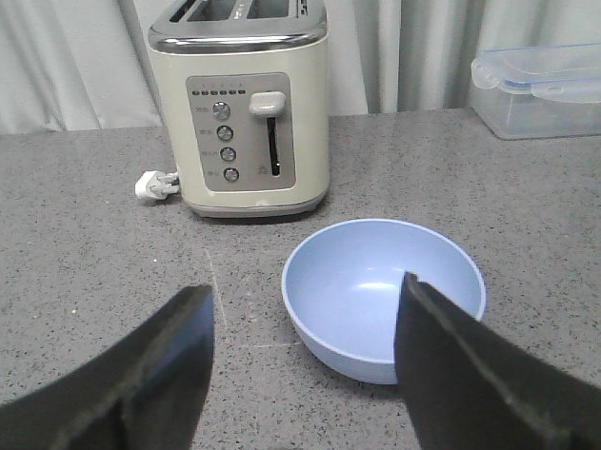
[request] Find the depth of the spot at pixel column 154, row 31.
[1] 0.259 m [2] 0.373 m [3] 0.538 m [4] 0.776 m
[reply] [2]
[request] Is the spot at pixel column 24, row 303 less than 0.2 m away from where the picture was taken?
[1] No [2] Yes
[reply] [1]
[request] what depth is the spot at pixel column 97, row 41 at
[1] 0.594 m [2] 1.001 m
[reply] [1]
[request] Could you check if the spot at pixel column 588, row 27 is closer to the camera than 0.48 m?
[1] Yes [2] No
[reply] [2]
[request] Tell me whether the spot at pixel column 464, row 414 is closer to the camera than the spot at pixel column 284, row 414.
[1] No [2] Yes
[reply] [2]
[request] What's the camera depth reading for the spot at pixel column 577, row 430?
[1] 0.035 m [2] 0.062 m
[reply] [2]
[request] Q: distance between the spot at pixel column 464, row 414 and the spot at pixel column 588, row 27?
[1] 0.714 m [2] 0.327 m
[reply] [1]
